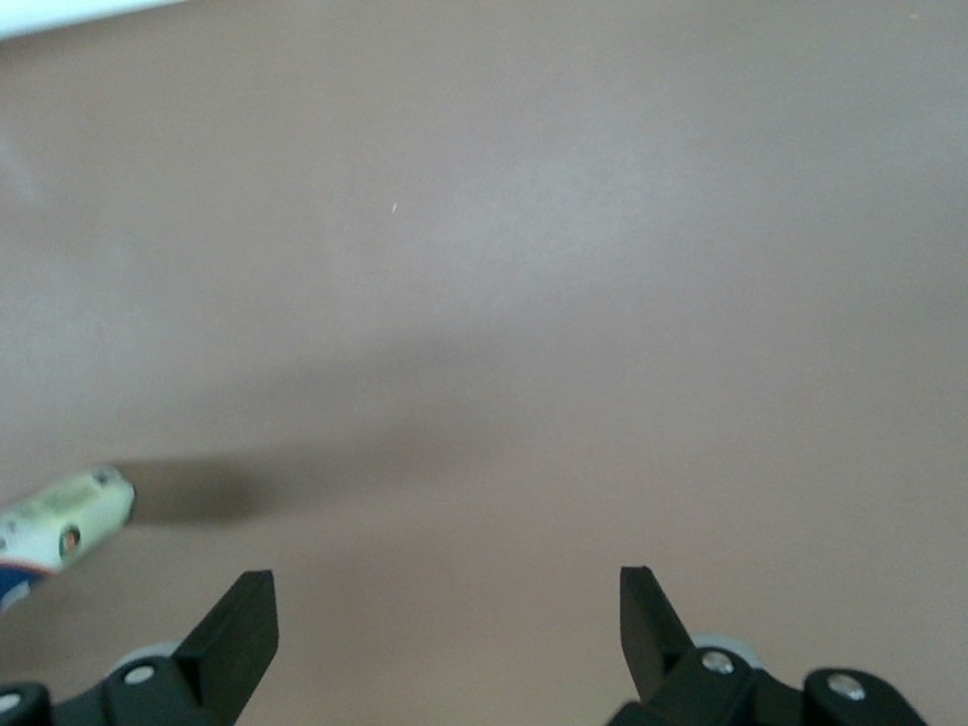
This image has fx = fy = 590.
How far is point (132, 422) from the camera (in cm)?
62.6
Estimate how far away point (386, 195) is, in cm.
60.4
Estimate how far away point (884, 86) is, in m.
0.609
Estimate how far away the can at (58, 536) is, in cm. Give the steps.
True size ≈ 6.9 cm
Endpoints: (31, 496), (74, 560)
Size in pixels = √((74 − 31)² + (560 − 496)²) = 77 px
Depth = focal length × true size ÷ size in pixels = 590 × 6.9 ÷ 77 = 52.9 cm
